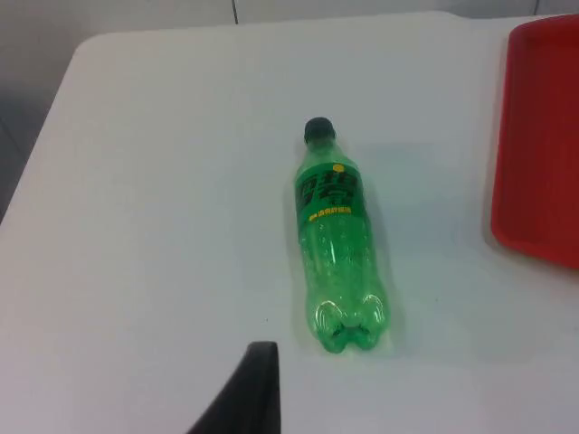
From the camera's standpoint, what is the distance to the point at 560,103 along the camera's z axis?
596 mm

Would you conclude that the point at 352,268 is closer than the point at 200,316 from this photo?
Yes

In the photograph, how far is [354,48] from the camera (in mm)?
690

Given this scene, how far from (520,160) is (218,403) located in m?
0.520

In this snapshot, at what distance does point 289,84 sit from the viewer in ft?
2.141

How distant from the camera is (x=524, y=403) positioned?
396 mm

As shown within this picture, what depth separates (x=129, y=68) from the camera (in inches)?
27.30

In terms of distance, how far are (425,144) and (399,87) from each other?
0.324 feet

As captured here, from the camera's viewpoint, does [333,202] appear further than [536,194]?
No

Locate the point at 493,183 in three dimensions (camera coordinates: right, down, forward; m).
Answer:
(0.190, -0.041, 0.530)

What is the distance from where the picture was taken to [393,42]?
0.693 meters

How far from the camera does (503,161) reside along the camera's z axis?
0.534 metres

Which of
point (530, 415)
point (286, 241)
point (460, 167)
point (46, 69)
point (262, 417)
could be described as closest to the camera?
point (262, 417)

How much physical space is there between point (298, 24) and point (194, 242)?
1.221 feet

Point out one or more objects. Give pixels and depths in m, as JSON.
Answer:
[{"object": "dark green label", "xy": [330, 192], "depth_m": 0.460}]

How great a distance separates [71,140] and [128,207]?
131mm

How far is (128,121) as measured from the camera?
62.6cm

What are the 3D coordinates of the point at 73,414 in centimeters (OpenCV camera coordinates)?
(-16.2, 13.8, 41.3)
